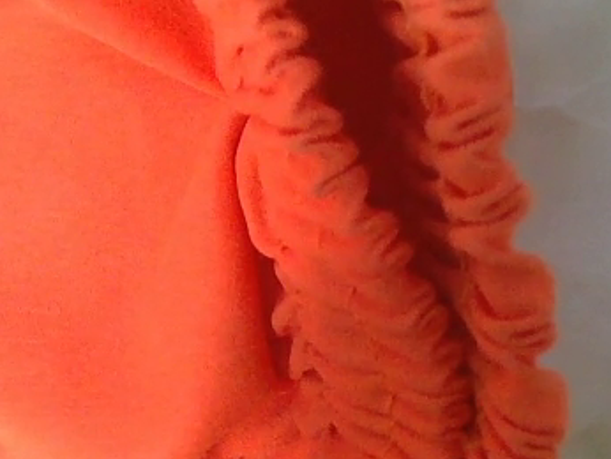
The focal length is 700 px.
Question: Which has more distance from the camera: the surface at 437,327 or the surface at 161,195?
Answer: surface at 161,195

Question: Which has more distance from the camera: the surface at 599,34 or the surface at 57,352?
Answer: surface at 57,352

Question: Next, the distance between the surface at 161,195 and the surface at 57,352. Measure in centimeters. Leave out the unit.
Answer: 3.1

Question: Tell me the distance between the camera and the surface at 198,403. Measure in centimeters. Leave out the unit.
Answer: 10.4

